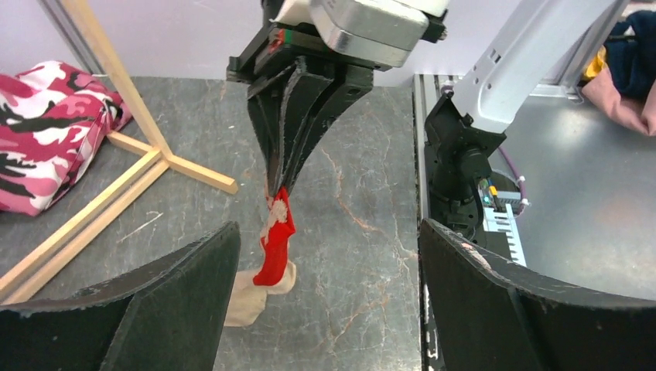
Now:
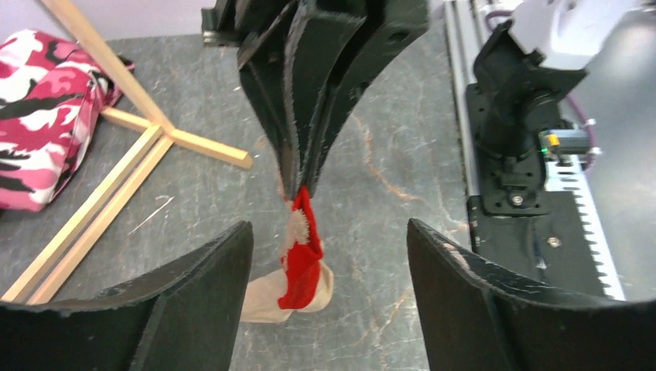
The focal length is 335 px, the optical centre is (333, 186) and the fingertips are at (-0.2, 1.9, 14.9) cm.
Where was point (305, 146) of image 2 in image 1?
[289, 156]
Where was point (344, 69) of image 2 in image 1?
[319, 107]
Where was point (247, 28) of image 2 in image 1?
[260, 74]
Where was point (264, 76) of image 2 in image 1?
[267, 105]
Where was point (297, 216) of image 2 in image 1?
[273, 209]
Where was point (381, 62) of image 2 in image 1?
[343, 105]
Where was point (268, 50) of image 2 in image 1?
[272, 89]
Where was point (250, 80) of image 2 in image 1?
[255, 107]
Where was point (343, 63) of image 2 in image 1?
[319, 103]
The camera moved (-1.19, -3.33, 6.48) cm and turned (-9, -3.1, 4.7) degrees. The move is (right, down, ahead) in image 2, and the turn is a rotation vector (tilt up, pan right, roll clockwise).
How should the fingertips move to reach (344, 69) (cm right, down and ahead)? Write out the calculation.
Match in image 1: (319, 107)
Lens distortion: small
Without the rotation = (319, 107) rotated by (9, 3.1, -4.7) degrees = (328, 50)
Shift in y = 50 - 69 = -19 px
Pixels from centre = 50 - 186 = -136 px
Depth = (focal length × move down - pixels from centre × move ahead) / shift = (335 × (-3.33) - (-136) × 6.48) / (-19) = (-1115.55 - (-881.28)) / (-19) = -234.27 / (-19) = 12.3 cm
Right of the camera = (x - centre x) × depth / focal length = (344 - 333) × 12.3 / 335 = 0.4 cm
Down from the camera = (y - centre y) × depth / focal length = (69 - 186) × 12.3 / 335 = -4.3 cm
From the fingertips = (right, down, depth) - fingertips = (0.4, -4.3, 12.3) - (-0.2, 1.9, 14.9) = (0.6, -6.2, -2.6) cm
If I closed now, would that point be between the fingertips? no
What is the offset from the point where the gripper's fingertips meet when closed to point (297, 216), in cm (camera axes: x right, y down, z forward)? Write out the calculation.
Match in image 1: (273, 209)
Lens distortion: small
Without the rotation = (273, 209) rotated by (9, 3.1, -4.7) degrees = (291, 160)
Shift in y = 160 - 216 = -56 px
Pixels from centre = 160 - 186 = -26 px
Depth = (focal length × move down - pixels from centre × move ahead) / shift = (335 × (-3.33) - (-26) × 6.48) / (-56) = (-1115.55 - (-168.48)) / (-56) = -947.07 / (-56) = 16.9 cm
Right of the camera = (x - centre x) × depth / focal length = (297 - 333) × 16.9 / 335 = -1.8 cm
Down from the camera = (y - centre y) × depth / focal length = (216 - 186) × 16.9 / 335 = 1.5 cm
From the fingertips = (right, down, depth) - fingertips = (-1.8, 1.5, 16.9) - (-0.2, 1.9, 14.9) = (-1.6, -0.4, 2.0) cm
If I closed now, would that point be between the fingertips? no
